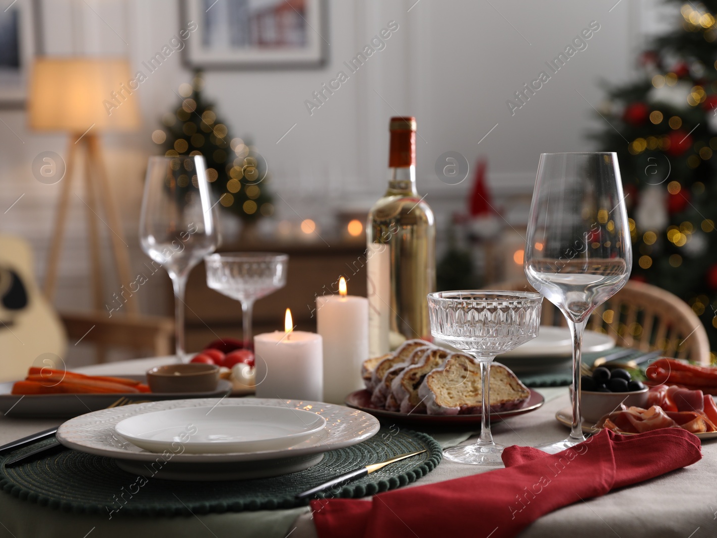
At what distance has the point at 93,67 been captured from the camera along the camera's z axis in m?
3.03

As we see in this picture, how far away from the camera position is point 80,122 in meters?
3.04

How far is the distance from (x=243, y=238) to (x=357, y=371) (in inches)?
92.4

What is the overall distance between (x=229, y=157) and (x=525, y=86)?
1.59m

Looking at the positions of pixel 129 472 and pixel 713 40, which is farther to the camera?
pixel 713 40

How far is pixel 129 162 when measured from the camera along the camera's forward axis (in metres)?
3.73

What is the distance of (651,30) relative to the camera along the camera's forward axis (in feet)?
13.1

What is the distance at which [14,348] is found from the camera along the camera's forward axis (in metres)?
2.71

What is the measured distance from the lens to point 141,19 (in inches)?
146

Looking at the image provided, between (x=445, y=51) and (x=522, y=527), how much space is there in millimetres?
3571

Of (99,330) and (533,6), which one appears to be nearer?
(99,330)

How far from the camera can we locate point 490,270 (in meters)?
3.50

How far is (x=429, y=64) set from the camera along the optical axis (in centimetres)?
392

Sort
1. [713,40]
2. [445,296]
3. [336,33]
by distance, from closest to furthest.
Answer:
[445,296] < [713,40] < [336,33]

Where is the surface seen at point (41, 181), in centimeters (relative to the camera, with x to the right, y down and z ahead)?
(-151, -41, 362)

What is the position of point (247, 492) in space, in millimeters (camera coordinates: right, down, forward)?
(-100, 201, 688)

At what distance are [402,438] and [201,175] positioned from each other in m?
0.62

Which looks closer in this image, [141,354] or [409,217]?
[409,217]

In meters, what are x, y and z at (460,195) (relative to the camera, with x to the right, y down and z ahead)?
(0.53, -0.38, 3.94)

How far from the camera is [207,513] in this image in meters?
0.64

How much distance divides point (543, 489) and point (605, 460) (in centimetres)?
10

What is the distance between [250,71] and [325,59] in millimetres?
379

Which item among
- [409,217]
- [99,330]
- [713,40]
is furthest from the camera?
[713,40]
